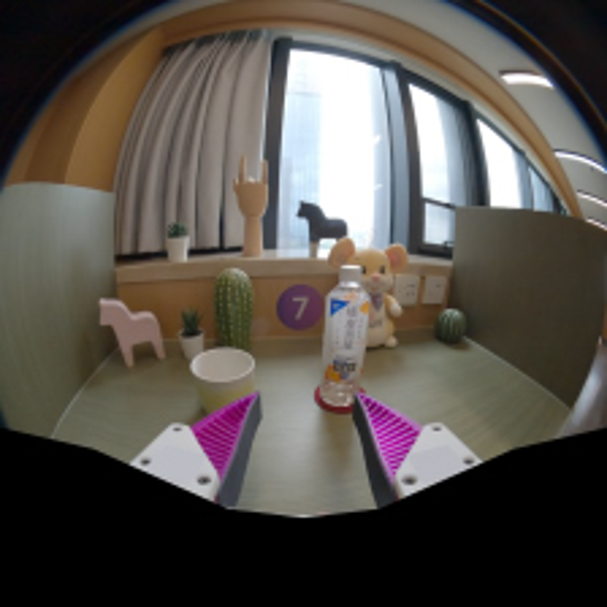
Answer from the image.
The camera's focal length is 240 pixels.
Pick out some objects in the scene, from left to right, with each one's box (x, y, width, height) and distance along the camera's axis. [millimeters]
1. pink horse figurine: [100, 298, 65, 68], 399 mm
2. small potted succulent: [165, 222, 25, 41], 499 mm
3. small potted succulent: [179, 309, 24, 51], 470 mm
4. white cup: [190, 347, 65, 68], 358 mm
5. green cactus: [214, 268, 41, 82], 469 mm
6. wooden hand model: [233, 157, 35, 100], 579 mm
7. black horse figurine: [298, 201, 49, 56], 616 mm
8. clear plastic bottle: [320, 266, 49, 143], 307 mm
9. mouse plush toy: [328, 238, 81, 109], 507 mm
10. round green cactus: [434, 309, 32, 35], 553 mm

